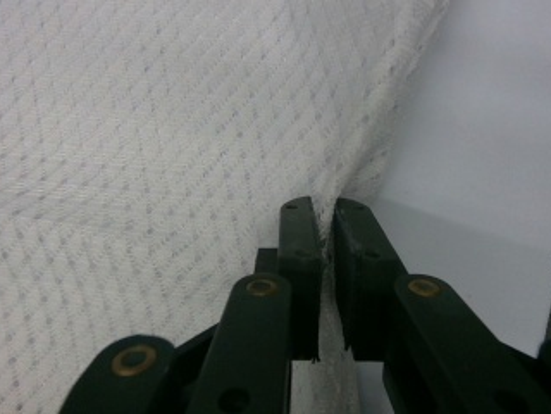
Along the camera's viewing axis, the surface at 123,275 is 128 mm out.
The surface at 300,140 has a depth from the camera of 123 mm.
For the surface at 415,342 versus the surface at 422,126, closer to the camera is the surface at 415,342.
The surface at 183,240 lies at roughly 128 mm from the camera.
